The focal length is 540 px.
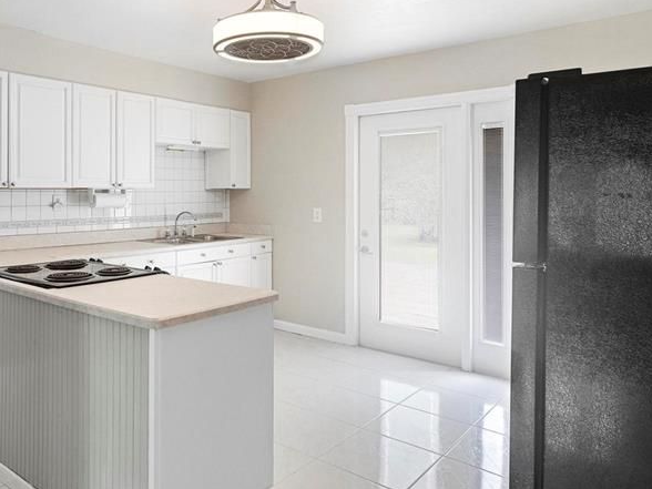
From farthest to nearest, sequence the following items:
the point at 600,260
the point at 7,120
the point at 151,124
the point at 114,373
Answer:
the point at 151,124
the point at 7,120
the point at 114,373
the point at 600,260

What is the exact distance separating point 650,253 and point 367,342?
374 cm

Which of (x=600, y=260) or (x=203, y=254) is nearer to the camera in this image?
(x=600, y=260)

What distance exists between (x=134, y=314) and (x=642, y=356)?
4.53 ft

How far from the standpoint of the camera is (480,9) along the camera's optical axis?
3.29 metres

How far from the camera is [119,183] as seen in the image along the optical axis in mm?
3999

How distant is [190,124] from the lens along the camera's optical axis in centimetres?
460

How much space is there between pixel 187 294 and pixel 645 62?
10.2 feet

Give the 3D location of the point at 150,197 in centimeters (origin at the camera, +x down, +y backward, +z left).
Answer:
(-42, -467, 159)

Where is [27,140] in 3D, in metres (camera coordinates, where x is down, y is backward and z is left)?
(-0.70, -3.33, 2.01)

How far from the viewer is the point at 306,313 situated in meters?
5.10

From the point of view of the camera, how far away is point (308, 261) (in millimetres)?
5017

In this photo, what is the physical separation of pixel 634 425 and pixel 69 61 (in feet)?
12.5

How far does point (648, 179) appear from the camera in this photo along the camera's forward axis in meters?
1.14

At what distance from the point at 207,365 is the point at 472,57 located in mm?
3155

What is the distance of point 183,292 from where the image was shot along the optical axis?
2188 mm

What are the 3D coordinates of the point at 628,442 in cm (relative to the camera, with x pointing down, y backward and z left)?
(38, -119, -58)

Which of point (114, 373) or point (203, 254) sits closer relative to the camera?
point (114, 373)

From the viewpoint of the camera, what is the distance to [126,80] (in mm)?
4032

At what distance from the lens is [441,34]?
3803 millimetres

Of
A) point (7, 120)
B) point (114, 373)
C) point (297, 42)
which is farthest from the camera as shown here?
point (7, 120)

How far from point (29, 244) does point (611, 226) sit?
3.72 m

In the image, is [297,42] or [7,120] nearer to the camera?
[297,42]
